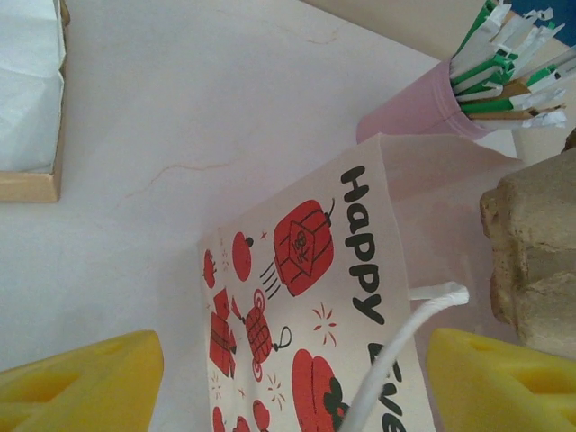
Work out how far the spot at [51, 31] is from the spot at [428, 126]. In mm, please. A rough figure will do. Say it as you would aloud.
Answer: Three hundred ninety-three millimetres
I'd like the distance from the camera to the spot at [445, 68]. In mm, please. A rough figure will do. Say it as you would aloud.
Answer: Three hundred ninety-one millimetres
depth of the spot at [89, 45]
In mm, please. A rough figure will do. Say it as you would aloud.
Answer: Three hundred fifty-eight millimetres
